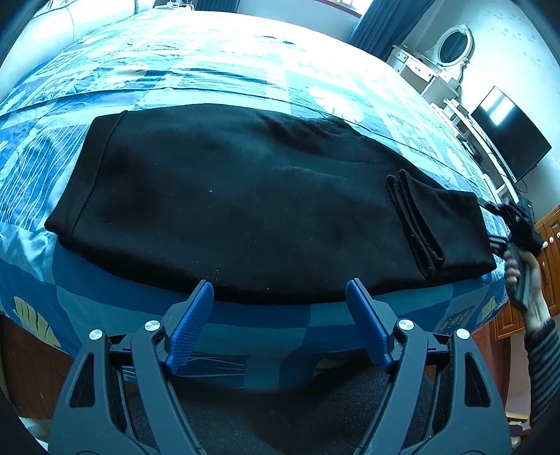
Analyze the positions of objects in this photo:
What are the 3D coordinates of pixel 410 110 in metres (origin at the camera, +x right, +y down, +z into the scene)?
(0.454, -0.403, 0.568)

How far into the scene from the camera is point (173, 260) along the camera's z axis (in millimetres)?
119

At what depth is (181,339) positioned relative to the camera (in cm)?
6.9

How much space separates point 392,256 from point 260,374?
6.64 inches

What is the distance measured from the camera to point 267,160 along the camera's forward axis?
0.18 meters

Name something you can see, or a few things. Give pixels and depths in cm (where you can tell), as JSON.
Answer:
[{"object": "blue patterned sheet", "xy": [209, 81], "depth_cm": 27.8}, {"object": "TV", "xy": [511, 137]}]

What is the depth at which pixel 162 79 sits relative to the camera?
254 millimetres

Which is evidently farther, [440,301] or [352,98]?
[352,98]

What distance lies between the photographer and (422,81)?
1591 mm

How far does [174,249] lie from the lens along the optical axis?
123 mm

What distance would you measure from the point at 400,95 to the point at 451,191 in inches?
24.61

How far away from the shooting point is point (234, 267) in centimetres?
13.1

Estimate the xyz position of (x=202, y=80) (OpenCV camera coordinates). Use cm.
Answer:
(-12.6, -23.6, 27.5)

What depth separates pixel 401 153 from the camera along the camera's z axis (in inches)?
13.52

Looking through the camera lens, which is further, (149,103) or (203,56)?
(203,56)

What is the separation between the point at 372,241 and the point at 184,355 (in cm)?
17.0

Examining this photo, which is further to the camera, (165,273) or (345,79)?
(345,79)

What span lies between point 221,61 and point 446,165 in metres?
0.58
